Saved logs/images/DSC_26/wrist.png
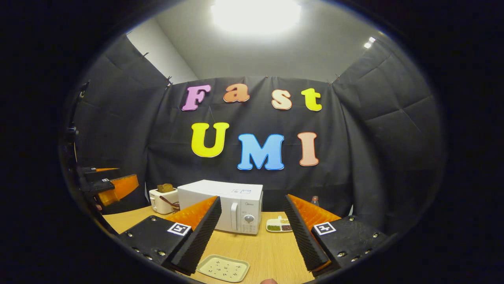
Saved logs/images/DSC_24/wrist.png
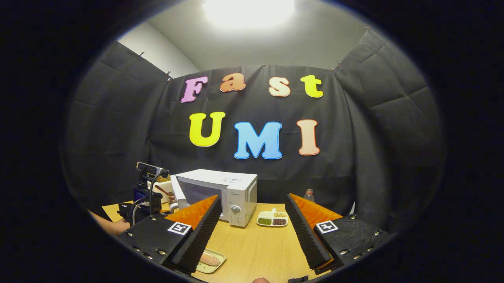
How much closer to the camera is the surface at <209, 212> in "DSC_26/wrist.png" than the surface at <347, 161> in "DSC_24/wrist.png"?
61.8cm
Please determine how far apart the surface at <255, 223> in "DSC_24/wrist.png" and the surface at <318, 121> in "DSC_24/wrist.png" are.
approximately 86.6cm
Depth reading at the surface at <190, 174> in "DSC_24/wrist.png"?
approximately 60.1cm
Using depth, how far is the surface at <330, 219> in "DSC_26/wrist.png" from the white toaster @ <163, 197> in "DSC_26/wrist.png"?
approximately 70.9cm
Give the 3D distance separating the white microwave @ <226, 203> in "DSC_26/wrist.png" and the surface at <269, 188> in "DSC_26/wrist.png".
approximately 46.0cm
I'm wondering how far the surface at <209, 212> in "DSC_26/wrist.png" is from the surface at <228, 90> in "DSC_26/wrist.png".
approximately 117.6cm
